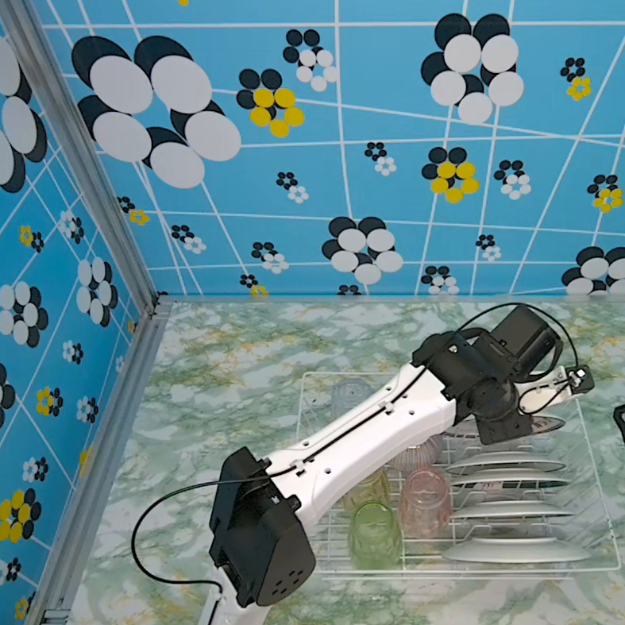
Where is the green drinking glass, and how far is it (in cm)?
(372, 547), 79.5 cm
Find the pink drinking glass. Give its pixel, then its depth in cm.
(418, 507), 82.2 cm
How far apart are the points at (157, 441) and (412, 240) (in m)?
0.608
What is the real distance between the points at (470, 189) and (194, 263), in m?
0.578
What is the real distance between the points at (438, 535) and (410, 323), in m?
0.456
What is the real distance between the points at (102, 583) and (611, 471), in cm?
81.8
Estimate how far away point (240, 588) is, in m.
0.519
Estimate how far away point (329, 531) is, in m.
0.894
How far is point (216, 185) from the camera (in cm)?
106.5
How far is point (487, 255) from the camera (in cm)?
119.4
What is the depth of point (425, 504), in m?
0.826
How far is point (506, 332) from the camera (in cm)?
61.7
